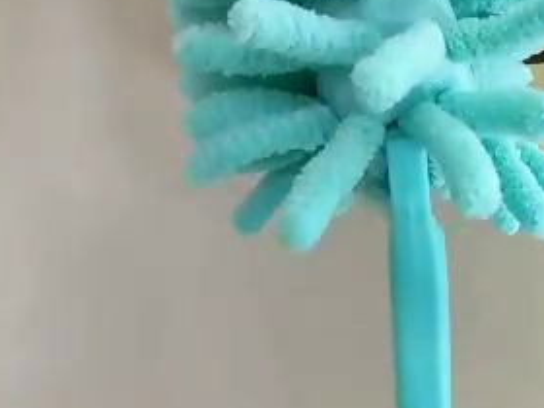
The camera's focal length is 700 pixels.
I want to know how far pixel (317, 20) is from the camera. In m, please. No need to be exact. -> 0.12
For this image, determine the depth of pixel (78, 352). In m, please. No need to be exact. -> 0.39
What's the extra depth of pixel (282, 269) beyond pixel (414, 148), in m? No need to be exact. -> 0.39
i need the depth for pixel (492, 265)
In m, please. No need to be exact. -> 0.75
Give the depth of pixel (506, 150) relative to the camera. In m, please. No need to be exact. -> 0.13
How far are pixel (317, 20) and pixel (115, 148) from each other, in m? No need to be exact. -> 0.31
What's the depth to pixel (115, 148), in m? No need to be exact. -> 0.41
